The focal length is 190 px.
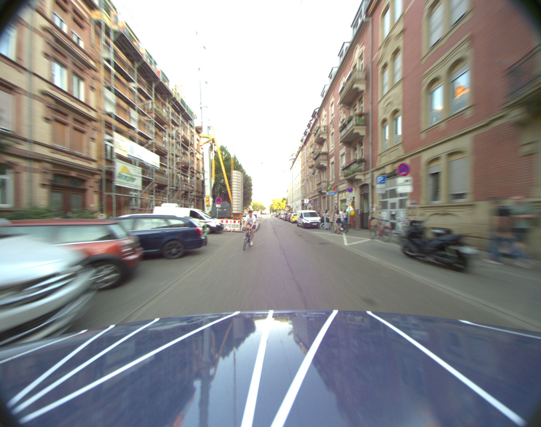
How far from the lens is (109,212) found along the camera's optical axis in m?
15.3

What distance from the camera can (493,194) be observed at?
620 cm

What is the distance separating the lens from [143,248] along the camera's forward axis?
19.5 feet

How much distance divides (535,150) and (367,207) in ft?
35.6

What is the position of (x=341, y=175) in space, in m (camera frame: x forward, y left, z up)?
(19.60, -7.19, 4.17)

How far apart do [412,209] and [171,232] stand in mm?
11278

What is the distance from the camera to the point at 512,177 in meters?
5.75

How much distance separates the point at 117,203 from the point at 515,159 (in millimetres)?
22938

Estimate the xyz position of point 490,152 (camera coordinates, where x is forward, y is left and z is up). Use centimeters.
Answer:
(640, -738, 213)

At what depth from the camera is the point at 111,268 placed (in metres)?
3.79

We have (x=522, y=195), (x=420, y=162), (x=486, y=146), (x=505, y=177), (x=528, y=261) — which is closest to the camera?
(x=528, y=261)

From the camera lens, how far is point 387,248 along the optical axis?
8251 millimetres

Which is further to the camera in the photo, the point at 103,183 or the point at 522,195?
the point at 103,183

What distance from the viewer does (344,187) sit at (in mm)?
18686

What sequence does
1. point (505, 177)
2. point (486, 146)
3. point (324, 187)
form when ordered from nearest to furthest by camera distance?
point (505, 177), point (486, 146), point (324, 187)

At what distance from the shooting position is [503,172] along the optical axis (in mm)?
5952

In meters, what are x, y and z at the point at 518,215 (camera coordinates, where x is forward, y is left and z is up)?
(4.69, -6.10, 0.00)

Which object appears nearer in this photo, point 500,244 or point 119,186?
point 500,244

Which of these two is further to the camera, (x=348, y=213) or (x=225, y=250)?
(x=348, y=213)

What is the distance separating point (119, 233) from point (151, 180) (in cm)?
1694

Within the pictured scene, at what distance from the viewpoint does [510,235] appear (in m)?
4.60

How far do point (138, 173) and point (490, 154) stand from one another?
21699mm

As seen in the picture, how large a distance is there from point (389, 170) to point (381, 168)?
96 centimetres
